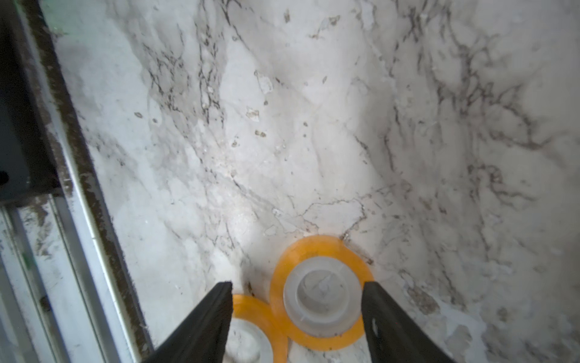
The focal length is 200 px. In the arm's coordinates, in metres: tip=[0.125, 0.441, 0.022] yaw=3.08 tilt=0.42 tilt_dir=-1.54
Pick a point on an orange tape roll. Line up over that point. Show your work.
Orange tape roll: pixel (319, 255)
Spot straight below the gripper: (293, 286)
Error right in the image ~ 0.013 m
Error up in the image ~ 0.016 m
Image right, in the arm's axes = (cos(yaw), sin(yaw)) = (cos(3.08), sin(3.08)) = (-0.998, 0.062)
Image up, in the arm's axes = (-sin(yaw), cos(yaw)) = (-0.062, -0.998)
Move = error right * image right + error up * image up = 0.013 * (-0.998, 0.062) + 0.016 * (-0.062, -0.998) = (-0.014, -0.015) m
New position = tip + move = (0.125, 0.441) + (-0.014, -0.015) = (0.111, 0.426) m
Distance to move = sqrt((-0.014)**2 + (-0.015)**2) = 0.021 m
Already lined up (within 0.02 m)? 0.021 >= 0.02, so no
